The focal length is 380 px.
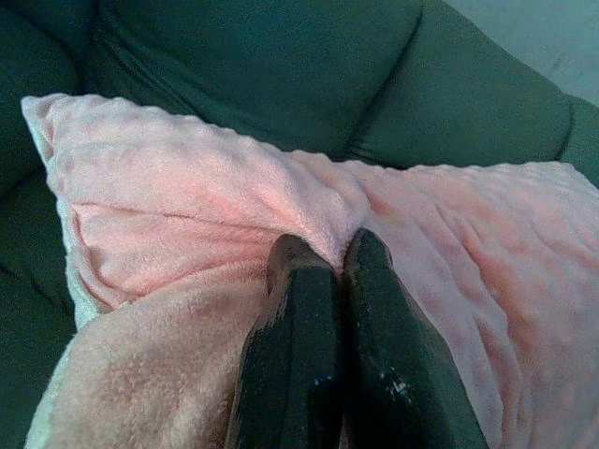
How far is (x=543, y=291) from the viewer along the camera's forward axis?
0.167m

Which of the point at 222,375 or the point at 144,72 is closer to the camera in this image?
the point at 222,375

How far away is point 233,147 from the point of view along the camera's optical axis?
0.394ft

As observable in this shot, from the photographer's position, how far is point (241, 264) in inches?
4.10

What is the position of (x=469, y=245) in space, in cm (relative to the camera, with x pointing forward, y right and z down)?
(17.1, 7.8, 0.8)

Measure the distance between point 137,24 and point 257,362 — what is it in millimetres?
676

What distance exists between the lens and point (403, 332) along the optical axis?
0.061 meters

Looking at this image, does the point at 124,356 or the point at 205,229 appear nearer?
the point at 124,356

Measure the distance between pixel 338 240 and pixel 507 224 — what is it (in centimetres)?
14.5

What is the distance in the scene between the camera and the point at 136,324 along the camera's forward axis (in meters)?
0.082

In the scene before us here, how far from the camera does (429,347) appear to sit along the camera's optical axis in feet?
0.197

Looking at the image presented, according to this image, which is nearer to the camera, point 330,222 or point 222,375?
point 222,375

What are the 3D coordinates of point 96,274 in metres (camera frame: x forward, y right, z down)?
(0.115, -0.062, 0.015)

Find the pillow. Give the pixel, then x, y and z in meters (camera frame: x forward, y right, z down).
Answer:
[188,214], at (0.113, -0.033, -0.004)

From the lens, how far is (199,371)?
0.076m

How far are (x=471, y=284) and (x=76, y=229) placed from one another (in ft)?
0.481

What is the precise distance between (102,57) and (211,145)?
0.614 m

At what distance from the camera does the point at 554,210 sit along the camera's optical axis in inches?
8.73
